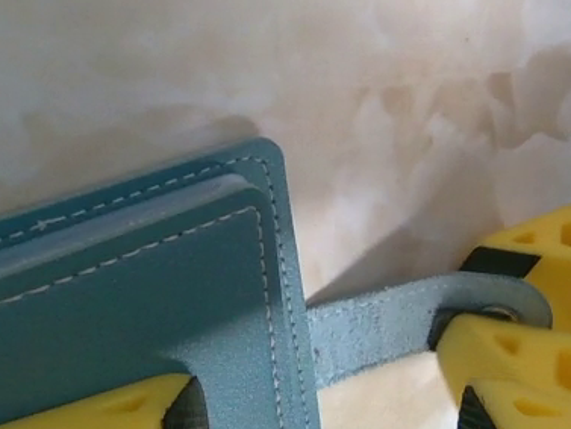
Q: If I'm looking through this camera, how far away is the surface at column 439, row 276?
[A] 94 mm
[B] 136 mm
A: B
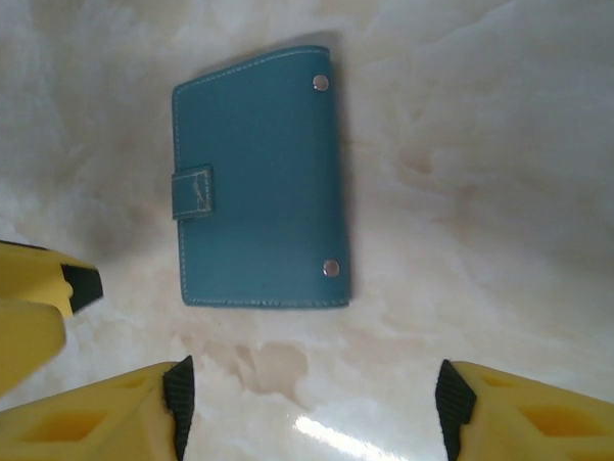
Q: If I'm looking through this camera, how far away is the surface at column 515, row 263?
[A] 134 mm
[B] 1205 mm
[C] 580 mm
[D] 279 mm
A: A
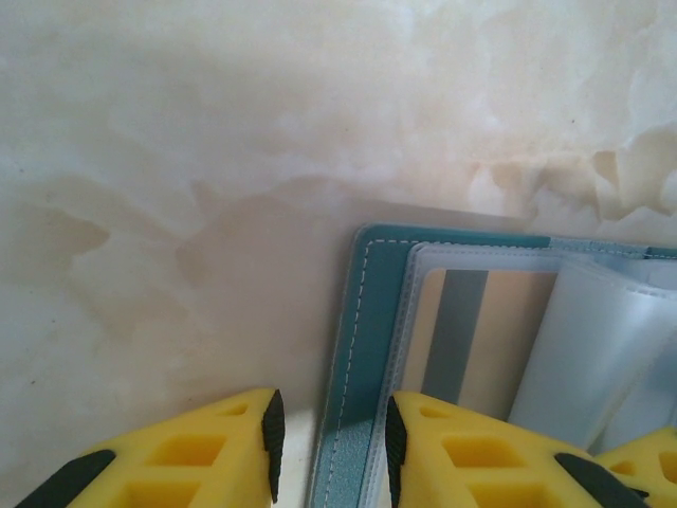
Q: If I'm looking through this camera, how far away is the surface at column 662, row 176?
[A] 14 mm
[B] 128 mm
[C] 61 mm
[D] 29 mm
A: B
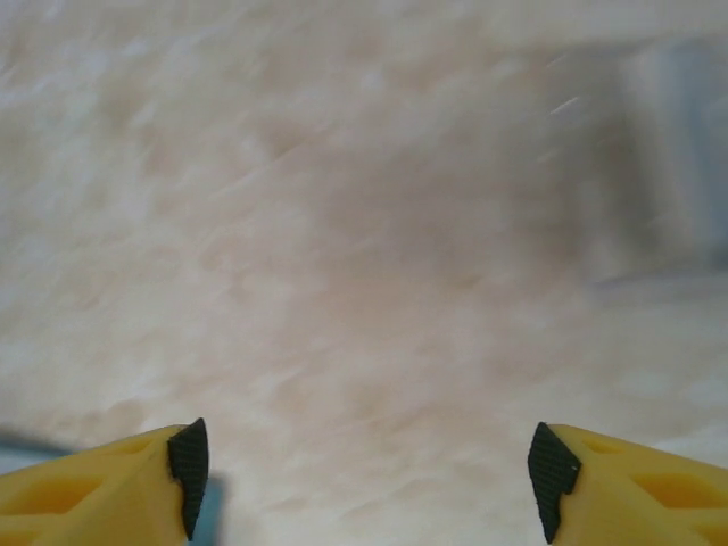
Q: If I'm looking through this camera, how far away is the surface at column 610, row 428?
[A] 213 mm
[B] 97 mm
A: A
